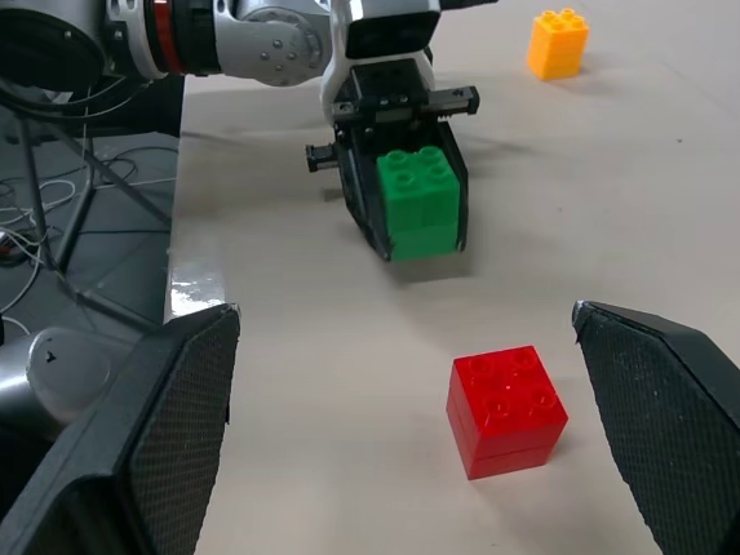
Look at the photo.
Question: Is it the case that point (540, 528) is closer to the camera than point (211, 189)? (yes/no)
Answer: Yes

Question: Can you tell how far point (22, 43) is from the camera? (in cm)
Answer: That's 25.8 cm.

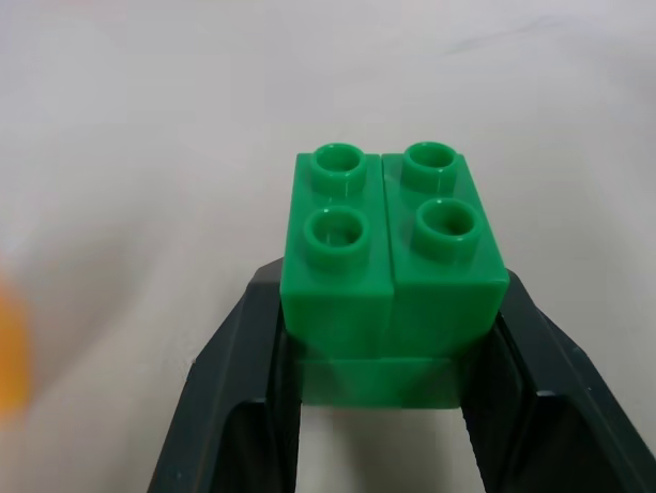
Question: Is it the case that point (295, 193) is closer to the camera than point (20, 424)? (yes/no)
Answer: Yes

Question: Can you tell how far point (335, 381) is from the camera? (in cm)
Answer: That's 7.6 cm.

